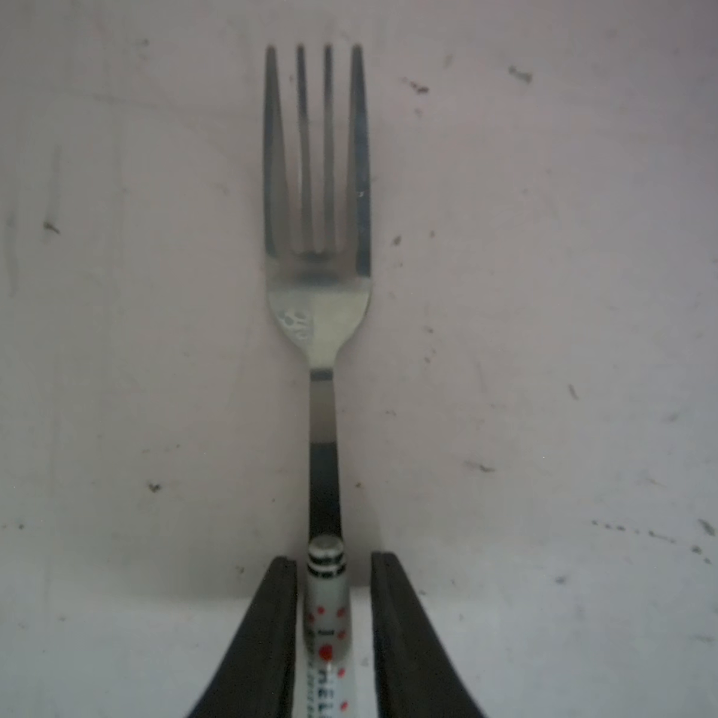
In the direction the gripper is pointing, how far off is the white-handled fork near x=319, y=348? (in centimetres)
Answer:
2.0 centimetres.
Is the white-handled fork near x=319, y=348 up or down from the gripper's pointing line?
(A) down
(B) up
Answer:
B
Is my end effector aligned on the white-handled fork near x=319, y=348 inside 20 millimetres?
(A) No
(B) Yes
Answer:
A
